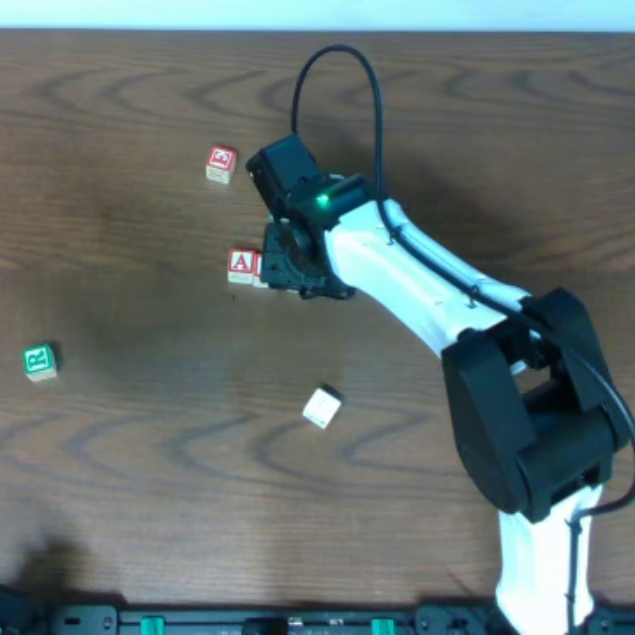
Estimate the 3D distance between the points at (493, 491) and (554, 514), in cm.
4.9
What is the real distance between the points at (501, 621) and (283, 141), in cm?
46.3
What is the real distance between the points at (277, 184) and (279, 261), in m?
0.120
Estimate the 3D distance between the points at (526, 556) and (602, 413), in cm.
14.0
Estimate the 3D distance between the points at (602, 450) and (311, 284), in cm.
37.4
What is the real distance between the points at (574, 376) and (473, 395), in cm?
7.0
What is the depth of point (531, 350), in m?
0.534
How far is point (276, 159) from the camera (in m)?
0.722
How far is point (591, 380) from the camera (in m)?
0.506
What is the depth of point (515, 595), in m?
0.653
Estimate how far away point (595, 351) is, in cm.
50.3
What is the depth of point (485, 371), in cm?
48.6
